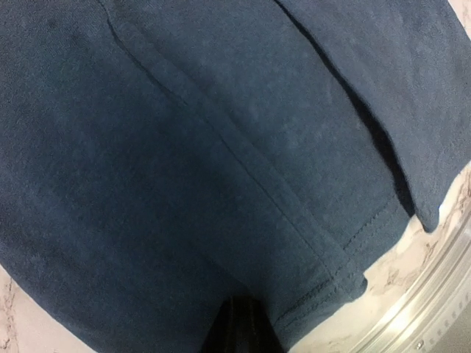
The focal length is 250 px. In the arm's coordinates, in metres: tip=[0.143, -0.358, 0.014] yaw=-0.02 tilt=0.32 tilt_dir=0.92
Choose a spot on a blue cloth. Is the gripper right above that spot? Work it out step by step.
Blue cloth: at (200, 154)
Going straight down, the gripper lands at: (240, 305)
Error right in the picture ≈ -0.013 m
Error up in the picture ≈ 0.063 m
Picture right, in the arm's axes = (cos(yaw), sin(yaw)) = (cos(-0.02), sin(-0.02)) = (1.000, -0.020)
Picture up, in the arm's axes = (-sin(yaw), cos(yaw)) = (0.020, 1.000)
Move = error right × picture right + error up × picture up = -0.013 × (1.000, -0.020) + 0.063 × (0.020, 1.000) = (-0.012, 0.063) m
Goal = tip + move = (0.143, -0.358) + (-0.012, 0.063) = (0.131, -0.295) m
Distance to move = √((-0.012)² + 0.063²) = 0.064 m
Lined up (within 0.02 m)? 0.064 ≥ 0.02, so no
